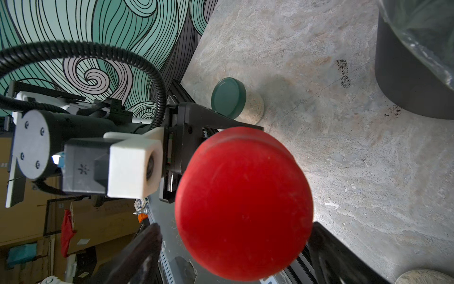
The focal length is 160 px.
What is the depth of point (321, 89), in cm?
32.5
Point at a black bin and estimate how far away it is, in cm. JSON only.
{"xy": [412, 86], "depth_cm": 18.4}
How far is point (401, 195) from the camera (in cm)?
24.4
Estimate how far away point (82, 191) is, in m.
0.09
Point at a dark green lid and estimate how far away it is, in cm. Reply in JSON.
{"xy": [228, 96], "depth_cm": 32.5}
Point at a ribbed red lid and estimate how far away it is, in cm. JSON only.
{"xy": [243, 204], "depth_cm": 6.6}
